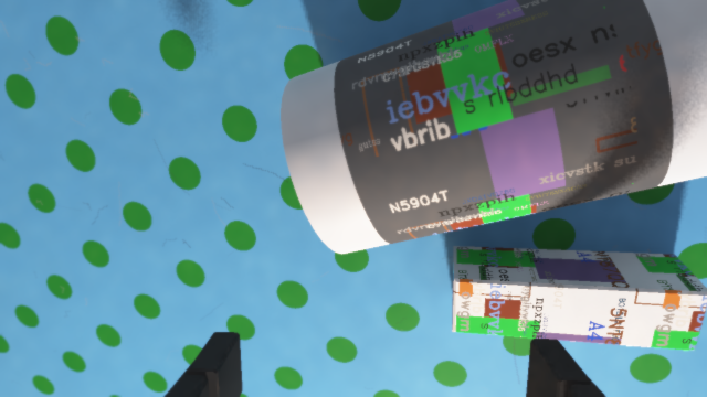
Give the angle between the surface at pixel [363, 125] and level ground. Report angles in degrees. 25°
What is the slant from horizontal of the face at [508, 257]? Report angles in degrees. 90°
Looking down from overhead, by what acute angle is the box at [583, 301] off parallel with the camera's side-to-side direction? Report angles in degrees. 4°
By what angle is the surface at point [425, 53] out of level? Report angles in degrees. 55°
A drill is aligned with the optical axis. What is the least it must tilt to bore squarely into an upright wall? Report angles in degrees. 65°
